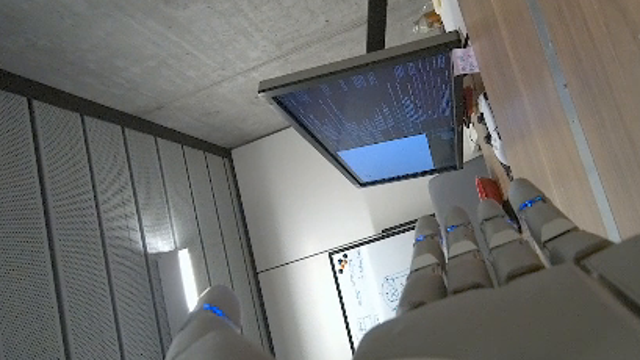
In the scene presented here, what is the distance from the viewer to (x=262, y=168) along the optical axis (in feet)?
8.917

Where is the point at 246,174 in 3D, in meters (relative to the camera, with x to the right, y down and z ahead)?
(-0.518, -0.029, 2.762)

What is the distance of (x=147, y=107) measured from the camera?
6.787ft

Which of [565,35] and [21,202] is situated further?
[21,202]

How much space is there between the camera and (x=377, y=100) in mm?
712

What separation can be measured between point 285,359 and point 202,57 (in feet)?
5.997

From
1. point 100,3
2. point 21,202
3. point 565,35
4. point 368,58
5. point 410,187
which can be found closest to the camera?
point 565,35

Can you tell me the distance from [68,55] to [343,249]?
58.52 inches

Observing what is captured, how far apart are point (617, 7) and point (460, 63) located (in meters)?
0.462

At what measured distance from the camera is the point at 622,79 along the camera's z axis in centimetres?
16.4

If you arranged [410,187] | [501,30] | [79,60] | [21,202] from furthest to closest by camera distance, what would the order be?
[410,187], [79,60], [21,202], [501,30]

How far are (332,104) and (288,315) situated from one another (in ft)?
6.711

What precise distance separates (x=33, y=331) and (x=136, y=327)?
0.386 metres

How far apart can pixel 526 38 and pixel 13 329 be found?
1.623 metres

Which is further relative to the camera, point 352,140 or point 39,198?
point 39,198

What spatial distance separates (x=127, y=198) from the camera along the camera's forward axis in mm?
1882

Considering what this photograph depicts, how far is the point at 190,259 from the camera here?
194.3 cm

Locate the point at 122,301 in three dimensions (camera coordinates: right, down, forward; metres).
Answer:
(-0.825, 0.489, 1.658)

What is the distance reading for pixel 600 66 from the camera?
182 mm

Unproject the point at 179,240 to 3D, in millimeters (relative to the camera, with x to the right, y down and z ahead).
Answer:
(-747, 314, 2079)

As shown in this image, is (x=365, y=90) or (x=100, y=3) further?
(x=100, y=3)

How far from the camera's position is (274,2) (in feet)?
4.859

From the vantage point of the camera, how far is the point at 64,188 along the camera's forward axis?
64.09 inches
